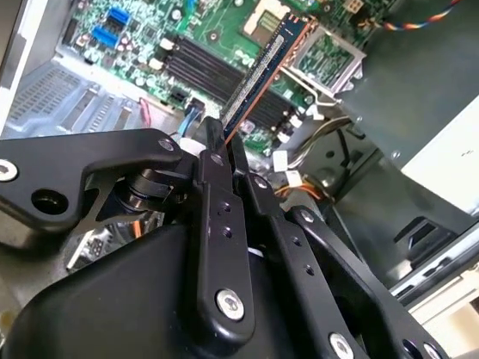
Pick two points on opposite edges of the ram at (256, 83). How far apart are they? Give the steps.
Real size: about 5.5 cm
Endpoints: (224, 133), (300, 19)
Size in the image = sqrt((300 - 224)^2 + (133 - 19)^2) = 137 px
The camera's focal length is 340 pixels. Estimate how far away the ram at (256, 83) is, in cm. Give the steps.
Depth = focal length * real size / size in the image = 340 * 5.5 / 137 = 13.6 cm
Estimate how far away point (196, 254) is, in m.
0.07
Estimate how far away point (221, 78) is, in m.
0.33
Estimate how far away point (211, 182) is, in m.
0.11
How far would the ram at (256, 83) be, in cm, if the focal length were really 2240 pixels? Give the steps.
Depth = focal length * real size / size in the image = 2240 * 5.5 / 137 = 89.9 cm
